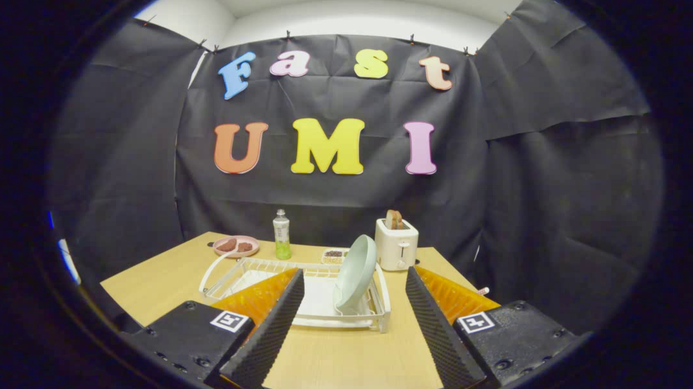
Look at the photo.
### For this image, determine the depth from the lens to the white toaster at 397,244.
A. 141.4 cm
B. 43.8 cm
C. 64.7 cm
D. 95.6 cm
C

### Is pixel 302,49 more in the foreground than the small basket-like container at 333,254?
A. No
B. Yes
A

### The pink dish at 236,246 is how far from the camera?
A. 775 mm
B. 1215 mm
A

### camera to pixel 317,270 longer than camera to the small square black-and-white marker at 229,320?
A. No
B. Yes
B

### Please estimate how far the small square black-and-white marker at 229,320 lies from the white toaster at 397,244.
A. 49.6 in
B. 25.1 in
B

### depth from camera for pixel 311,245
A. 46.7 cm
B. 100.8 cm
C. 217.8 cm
B

